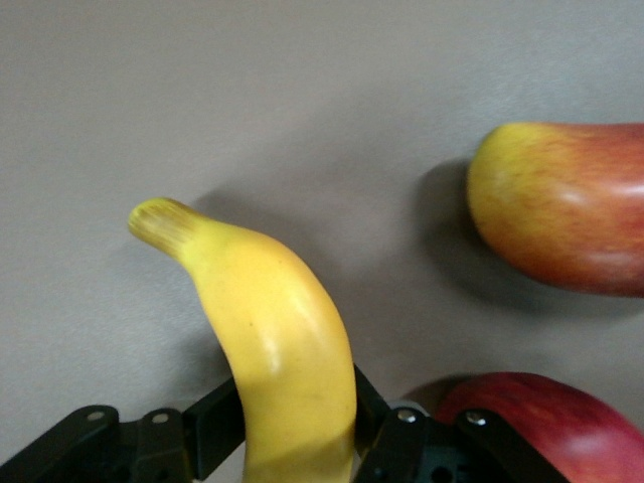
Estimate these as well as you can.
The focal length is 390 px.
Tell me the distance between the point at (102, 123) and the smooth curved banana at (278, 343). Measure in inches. 5.1 inches.
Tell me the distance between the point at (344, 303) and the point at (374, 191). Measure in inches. 2.0 inches.
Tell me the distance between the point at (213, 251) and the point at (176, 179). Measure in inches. 2.5 inches.
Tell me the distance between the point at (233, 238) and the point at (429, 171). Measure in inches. 3.7 inches.
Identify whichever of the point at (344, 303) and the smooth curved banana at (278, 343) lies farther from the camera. The point at (344, 303).
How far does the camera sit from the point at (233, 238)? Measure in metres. 0.125 metres.
